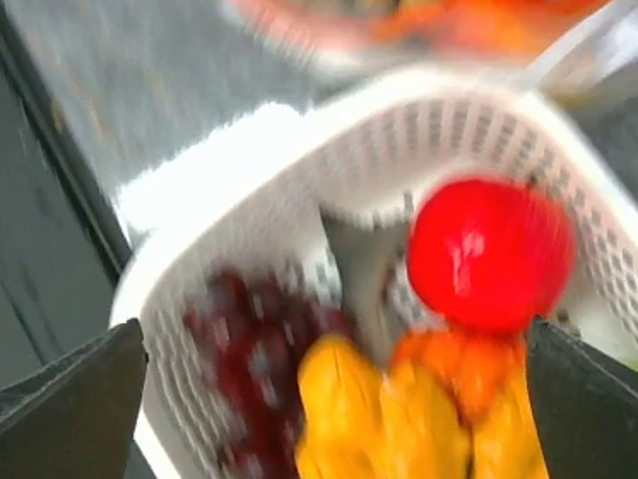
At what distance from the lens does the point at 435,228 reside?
1.028 feet

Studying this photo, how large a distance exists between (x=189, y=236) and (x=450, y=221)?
12.1 centimetres

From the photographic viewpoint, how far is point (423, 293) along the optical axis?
0.321 meters

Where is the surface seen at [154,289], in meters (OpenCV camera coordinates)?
(-0.076, 0.024, 0.314)

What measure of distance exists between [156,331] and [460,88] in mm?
183

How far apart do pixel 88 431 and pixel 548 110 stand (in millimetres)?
239

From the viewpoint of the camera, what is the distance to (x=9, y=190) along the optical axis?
0.415m

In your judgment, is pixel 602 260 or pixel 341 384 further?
pixel 602 260

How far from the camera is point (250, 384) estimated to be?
31.0 centimetres

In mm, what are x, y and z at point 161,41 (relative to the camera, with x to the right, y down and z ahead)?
(-95, -119, 408)

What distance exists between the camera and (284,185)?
1.065 ft

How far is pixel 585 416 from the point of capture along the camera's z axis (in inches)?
4.35

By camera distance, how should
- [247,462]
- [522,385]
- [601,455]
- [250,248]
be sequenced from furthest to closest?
[250,248]
[247,462]
[522,385]
[601,455]

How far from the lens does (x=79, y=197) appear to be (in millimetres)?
411

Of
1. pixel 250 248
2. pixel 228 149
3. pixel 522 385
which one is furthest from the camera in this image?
pixel 228 149

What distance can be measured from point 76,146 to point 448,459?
11.28 inches

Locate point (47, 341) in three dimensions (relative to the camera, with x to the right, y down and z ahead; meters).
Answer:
(-0.163, 0.061, 0.405)

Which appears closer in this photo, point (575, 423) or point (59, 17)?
point (575, 423)

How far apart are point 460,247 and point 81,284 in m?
0.232

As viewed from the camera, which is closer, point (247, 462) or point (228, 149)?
point (247, 462)

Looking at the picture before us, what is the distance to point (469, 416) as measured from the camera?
0.927ft

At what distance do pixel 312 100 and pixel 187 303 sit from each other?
141 mm

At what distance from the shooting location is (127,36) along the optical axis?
0.411 meters
